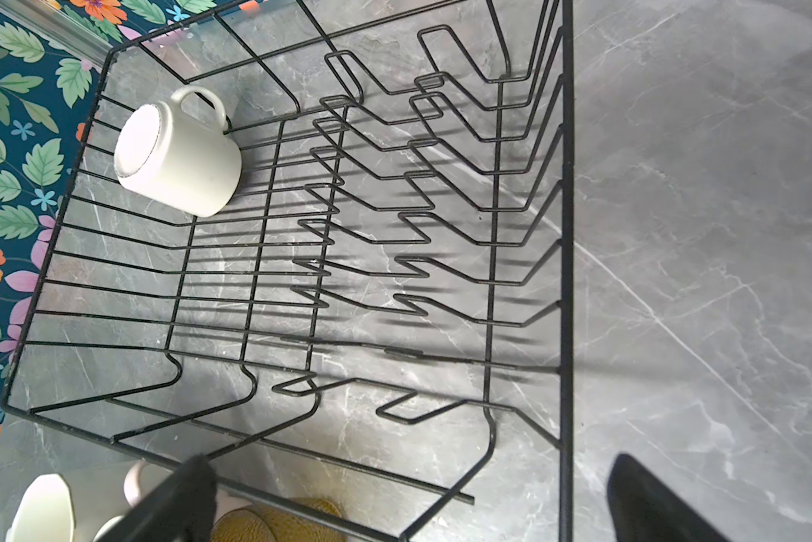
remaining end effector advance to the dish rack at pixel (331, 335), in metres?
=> Looks like 0.215 m.
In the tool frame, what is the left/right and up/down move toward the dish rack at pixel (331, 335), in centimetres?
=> Move 6.1 cm left and 12.7 cm down.
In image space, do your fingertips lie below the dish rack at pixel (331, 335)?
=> Yes.
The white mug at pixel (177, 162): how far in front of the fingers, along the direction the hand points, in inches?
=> It's 11.4 in.
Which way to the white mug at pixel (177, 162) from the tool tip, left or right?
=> left
